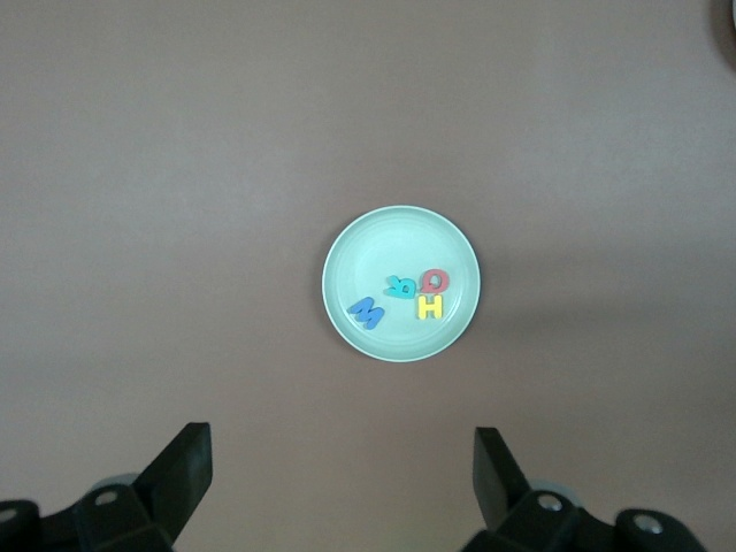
Tell me how to nudge the arm so it's aiming right at the mint green plate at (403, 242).
1: 5.0 cm to the right, then 7.6 cm up
2: 5.0 cm to the left, then 7.6 cm down
3: 5.0 cm to the right, then 7.6 cm down
4: 5.0 cm to the left, then 7.6 cm up
1
Please tell me the depth of the mint green plate as seen from the camera.
1: 57.4 cm
2: 105.2 cm
1
